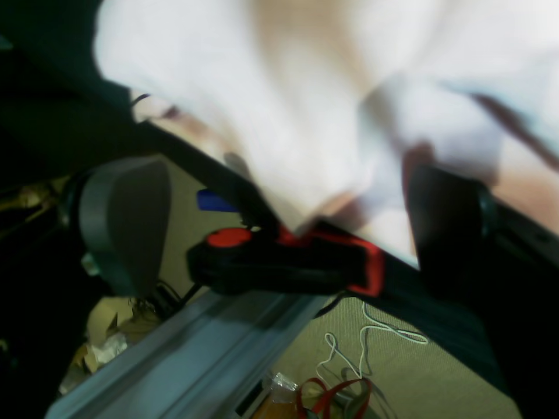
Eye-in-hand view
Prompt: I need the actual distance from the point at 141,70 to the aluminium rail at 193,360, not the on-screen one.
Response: I get 154 mm.

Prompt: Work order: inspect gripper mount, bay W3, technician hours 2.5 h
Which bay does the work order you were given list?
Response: Bay W3

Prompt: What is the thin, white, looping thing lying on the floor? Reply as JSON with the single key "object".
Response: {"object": "cord"}

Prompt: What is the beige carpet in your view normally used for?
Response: It is used to cover a floor.

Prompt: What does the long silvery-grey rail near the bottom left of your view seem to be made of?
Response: It seems to be made of metal, probably aluminium.

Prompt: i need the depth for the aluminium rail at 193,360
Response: It's 178 mm away.

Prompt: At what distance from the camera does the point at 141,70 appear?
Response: 156 mm from the camera.

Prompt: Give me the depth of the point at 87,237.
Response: Somewhere near 67 mm.

